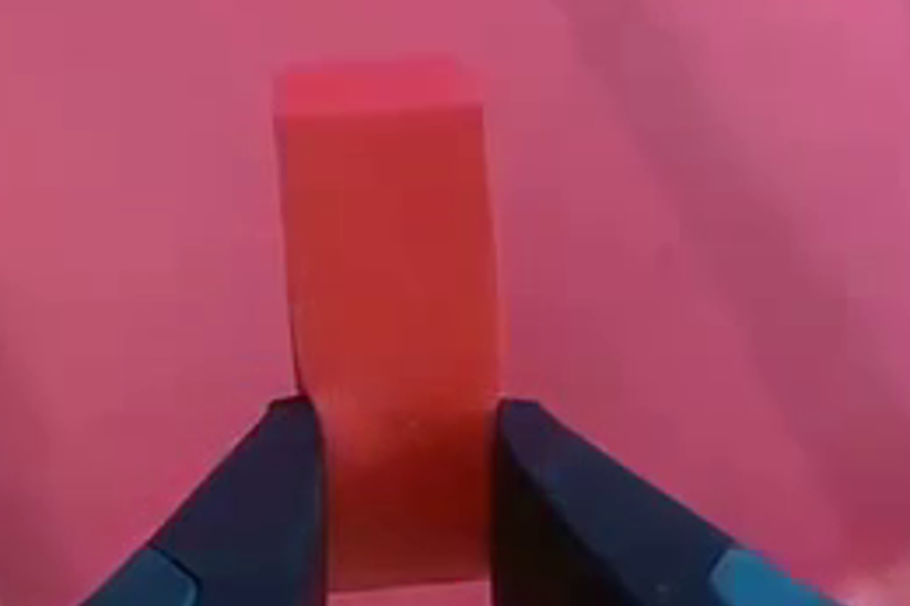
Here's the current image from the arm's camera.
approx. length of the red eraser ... 4.6 cm
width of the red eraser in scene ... 1.7 cm
